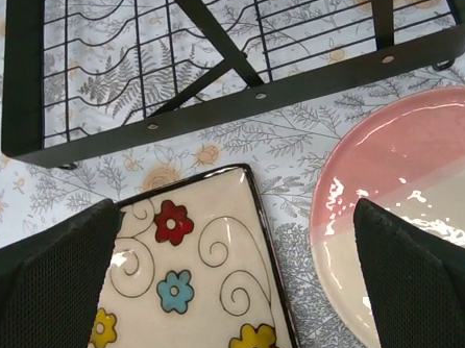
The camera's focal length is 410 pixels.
Query: Lateral shift needed to align the end effector with the rack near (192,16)? Tell me briefly.
Result: For the rack: 2.4 centimeters to the left.
Query: What is the remaining forward travel for the fingers to reach the rack? Answer in a sentence.
Result: The rack is 11.8 centimeters ahead.
Query: From the tips of the fingers, how far is it to the square flowered plate near (192,325)? Tell me briefly.
Result: My estimate: 22.3 centimeters.
